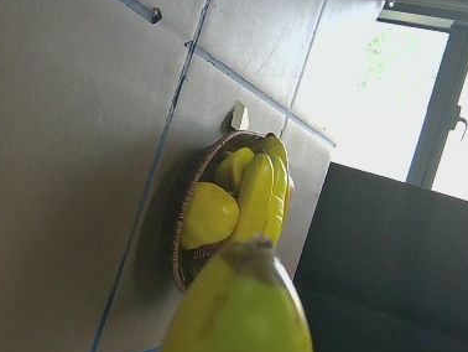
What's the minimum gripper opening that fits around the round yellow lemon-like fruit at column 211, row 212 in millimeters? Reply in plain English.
roughly 66 mm
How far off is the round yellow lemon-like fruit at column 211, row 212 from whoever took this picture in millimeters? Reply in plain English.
Approximately 668 mm.
